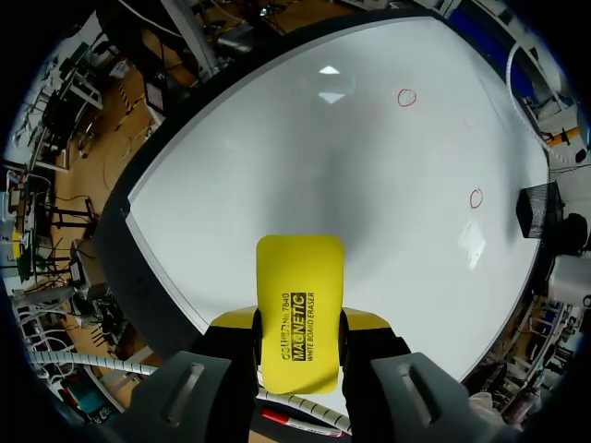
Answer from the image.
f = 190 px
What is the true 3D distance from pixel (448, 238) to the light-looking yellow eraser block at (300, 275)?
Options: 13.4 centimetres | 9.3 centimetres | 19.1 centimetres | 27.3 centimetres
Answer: 19.1 centimetres
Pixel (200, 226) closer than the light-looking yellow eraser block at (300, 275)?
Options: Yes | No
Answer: No
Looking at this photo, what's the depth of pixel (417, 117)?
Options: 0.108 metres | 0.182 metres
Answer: 0.182 metres
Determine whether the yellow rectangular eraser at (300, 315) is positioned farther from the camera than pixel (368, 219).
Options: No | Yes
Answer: No
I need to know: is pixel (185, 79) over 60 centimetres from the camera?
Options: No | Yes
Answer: Yes
